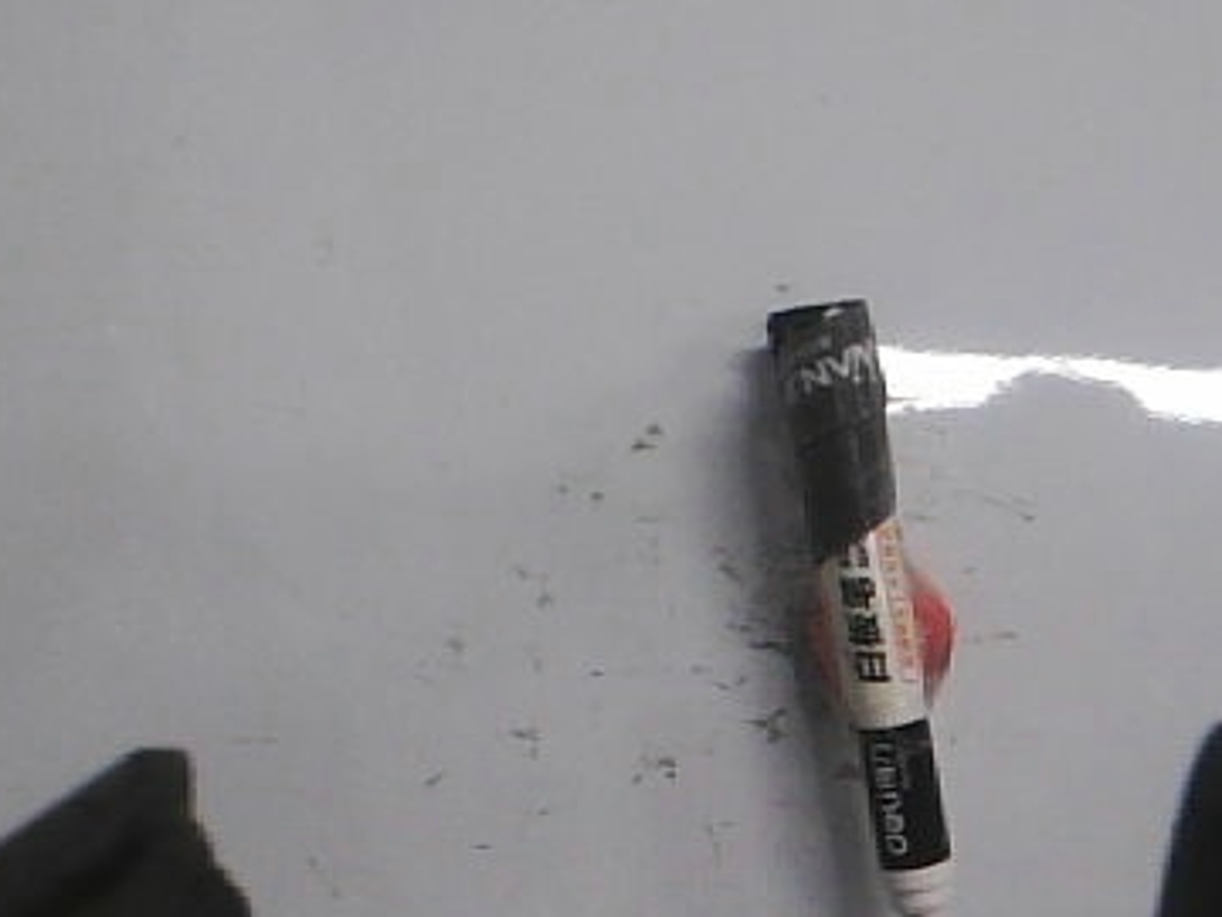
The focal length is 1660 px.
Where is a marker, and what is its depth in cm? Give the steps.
Position in the image: (823, 341)
Edges: (837, 667), (920, 651)
Size in the image = √((920 - 837)² + (667 - 651)²) = 85 px
Physical size ≈ 1.6 cm
Distance = focal length · physical size / size in the image = 1660 · 1.6 / 85 = 31.2 cm
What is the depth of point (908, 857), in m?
0.32
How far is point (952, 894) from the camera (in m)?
0.35
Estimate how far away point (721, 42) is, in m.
0.34
